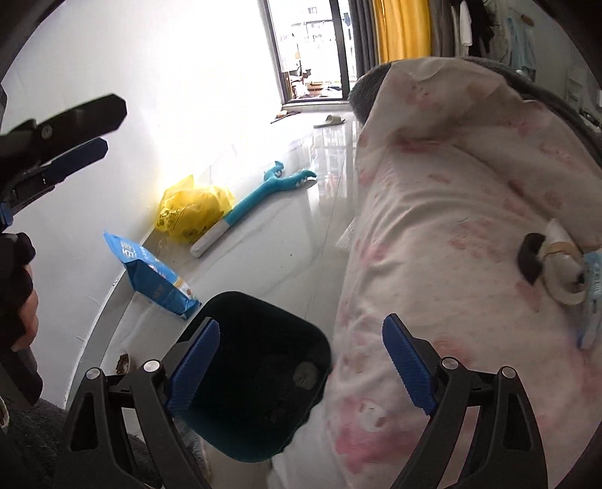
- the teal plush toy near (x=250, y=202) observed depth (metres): 0.944
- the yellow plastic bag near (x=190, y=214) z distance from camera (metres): 0.802
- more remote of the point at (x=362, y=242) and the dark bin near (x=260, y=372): dark bin near (x=260, y=372)
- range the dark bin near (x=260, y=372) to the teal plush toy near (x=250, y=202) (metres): 0.681
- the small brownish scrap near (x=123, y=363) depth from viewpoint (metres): 0.554
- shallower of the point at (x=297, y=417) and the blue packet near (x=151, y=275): point at (x=297, y=417)
